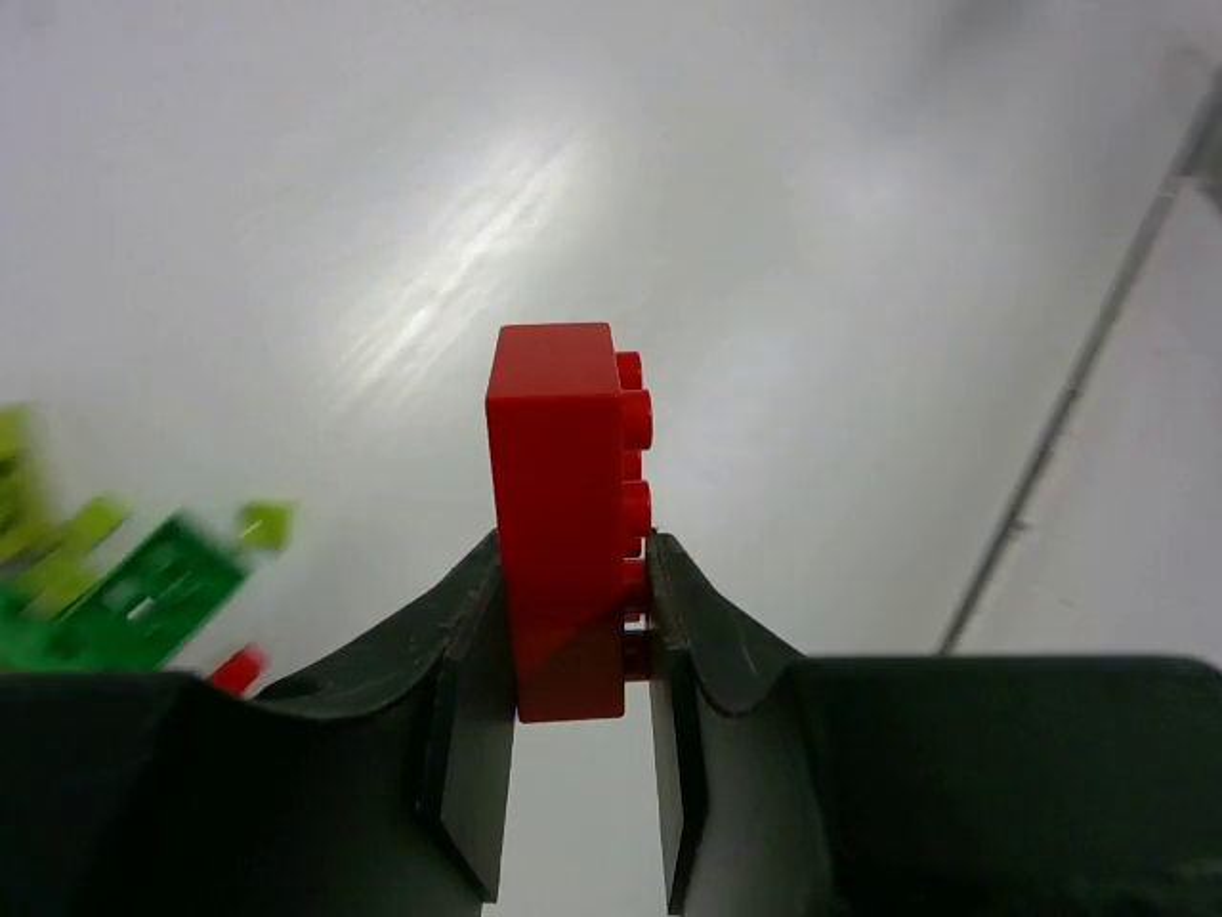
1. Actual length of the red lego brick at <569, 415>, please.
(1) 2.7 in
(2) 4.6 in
1
